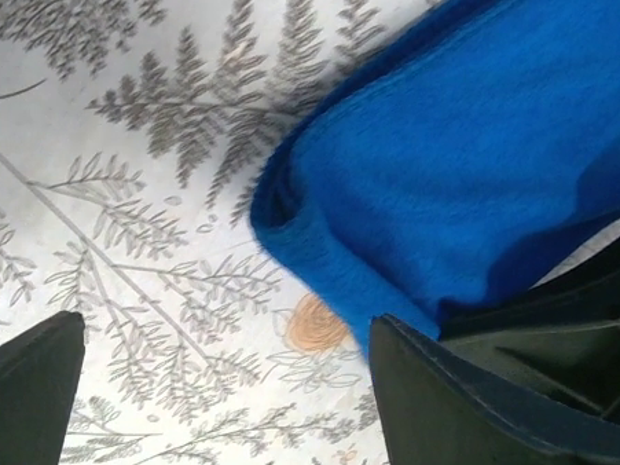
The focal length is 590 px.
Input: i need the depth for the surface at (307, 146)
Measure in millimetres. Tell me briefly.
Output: The surface at (307, 146) appears at a camera distance of 188 millimetres.
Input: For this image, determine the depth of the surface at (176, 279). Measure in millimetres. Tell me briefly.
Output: The camera is separated from the surface at (176, 279) by 201 millimetres.
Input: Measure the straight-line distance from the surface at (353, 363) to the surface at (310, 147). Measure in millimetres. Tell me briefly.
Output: The surface at (353, 363) and the surface at (310, 147) are 130 millimetres apart.
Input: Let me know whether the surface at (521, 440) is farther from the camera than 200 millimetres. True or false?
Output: false
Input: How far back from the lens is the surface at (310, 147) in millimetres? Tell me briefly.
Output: From where the picture was taken, the surface at (310, 147) is about 189 millimetres away.
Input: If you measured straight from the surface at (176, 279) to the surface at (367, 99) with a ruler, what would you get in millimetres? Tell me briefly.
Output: A string stretched from the surface at (176, 279) to the surface at (367, 99) would measure 87 millimetres.
